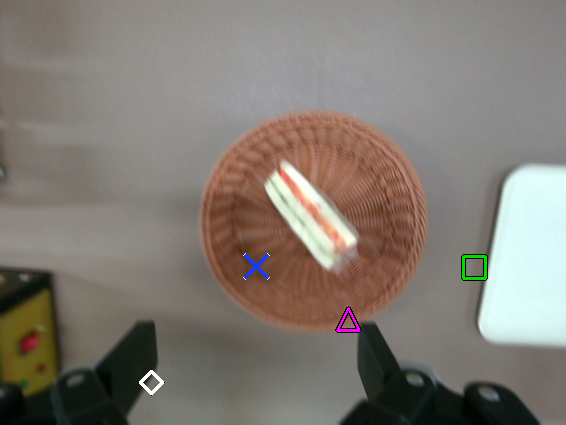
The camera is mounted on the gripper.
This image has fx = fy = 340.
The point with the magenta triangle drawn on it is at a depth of 47.2 cm.
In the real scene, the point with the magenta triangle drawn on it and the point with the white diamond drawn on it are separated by 35.4 cm, point to point.
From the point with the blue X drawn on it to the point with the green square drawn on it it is 32.1 cm.
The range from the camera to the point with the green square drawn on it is 50.4 cm.
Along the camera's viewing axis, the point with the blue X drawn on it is 50.5 cm out.
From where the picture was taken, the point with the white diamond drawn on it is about 57.1 cm away.
